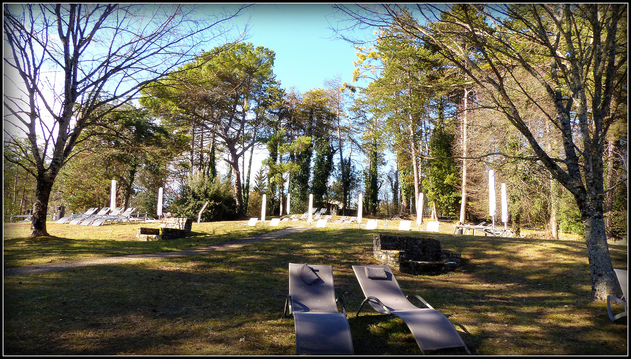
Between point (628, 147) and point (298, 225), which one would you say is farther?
point (298, 225)

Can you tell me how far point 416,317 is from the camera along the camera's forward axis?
4133 mm

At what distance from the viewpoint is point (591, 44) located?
5785mm

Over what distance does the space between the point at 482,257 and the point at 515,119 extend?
4764 millimetres

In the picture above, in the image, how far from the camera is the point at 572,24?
7.82 meters

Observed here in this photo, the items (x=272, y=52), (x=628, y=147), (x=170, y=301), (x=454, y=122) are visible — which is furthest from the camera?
(x=272, y=52)

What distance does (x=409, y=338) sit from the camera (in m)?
4.21

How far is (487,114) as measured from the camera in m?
17.3

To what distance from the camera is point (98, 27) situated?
30.3 feet

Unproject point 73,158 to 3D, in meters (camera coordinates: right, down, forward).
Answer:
(-17.36, -1.54, 23.53)

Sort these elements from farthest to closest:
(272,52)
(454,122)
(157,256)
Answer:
(272,52) > (454,122) > (157,256)

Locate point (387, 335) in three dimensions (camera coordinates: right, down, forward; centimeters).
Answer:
(94, 204, 429)

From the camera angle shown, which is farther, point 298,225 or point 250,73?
point 250,73

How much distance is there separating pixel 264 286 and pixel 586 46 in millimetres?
7971

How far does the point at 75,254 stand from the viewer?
7773mm

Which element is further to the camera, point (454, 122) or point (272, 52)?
point (272, 52)

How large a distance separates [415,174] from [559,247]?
13635 millimetres

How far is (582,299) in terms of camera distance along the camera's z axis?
5.72 m

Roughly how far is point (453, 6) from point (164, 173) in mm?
26009

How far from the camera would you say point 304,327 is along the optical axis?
12.2 feet

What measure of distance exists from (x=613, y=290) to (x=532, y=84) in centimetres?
1170

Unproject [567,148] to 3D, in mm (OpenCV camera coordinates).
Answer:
(4385, -541, 5723)

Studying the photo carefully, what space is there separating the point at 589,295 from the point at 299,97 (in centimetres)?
2965
